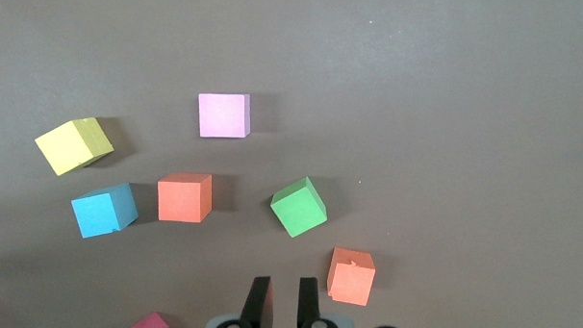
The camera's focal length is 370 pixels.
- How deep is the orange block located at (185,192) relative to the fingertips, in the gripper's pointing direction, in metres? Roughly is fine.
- 0.37 m ahead.
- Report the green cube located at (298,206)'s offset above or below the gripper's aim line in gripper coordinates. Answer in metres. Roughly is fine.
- The gripper should go 0.05 m down.
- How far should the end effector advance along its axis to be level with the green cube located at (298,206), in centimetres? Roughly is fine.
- Looks like 37 cm.
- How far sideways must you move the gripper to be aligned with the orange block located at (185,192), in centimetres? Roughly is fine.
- Estimate: 16 cm to the left.
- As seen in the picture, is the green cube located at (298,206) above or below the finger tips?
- In the picture, the green cube located at (298,206) is above the finger tips.
